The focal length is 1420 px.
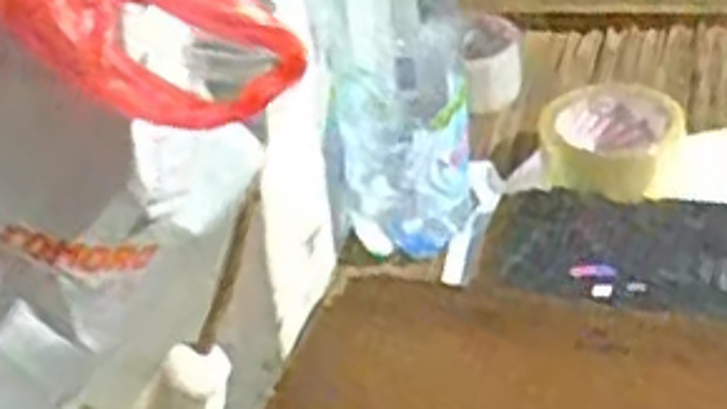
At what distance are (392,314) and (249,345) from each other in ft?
0.316

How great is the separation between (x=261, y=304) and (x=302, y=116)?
0.121 metres

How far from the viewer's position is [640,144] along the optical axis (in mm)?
1045

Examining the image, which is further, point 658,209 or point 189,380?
point 658,209

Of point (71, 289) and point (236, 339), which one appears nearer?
point (71, 289)

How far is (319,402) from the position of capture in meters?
0.839

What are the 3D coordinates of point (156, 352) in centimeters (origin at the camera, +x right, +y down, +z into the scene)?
(-13.0, 9.3, 89.0)

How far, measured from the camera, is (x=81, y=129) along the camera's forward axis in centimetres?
39.4

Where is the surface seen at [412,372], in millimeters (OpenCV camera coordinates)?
(29, 101, 856)

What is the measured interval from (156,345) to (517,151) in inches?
13.21

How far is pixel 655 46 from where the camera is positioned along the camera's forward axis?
119.2 cm

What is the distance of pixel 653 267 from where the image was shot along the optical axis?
92.1 centimetres

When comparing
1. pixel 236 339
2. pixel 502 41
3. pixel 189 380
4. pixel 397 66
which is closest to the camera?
pixel 189 380

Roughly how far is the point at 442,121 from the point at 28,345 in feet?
1.658

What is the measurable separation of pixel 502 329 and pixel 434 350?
0.148 ft

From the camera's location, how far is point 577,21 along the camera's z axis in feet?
4.123

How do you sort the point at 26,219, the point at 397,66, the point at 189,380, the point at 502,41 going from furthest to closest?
the point at 502,41, the point at 397,66, the point at 189,380, the point at 26,219

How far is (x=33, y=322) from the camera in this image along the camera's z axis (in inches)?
17.40

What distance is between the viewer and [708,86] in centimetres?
107.6

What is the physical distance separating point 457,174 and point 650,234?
0.135 m

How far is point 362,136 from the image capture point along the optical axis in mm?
953

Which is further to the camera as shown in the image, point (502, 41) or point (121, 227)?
point (502, 41)

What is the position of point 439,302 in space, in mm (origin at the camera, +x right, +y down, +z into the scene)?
(48, 62, 907)
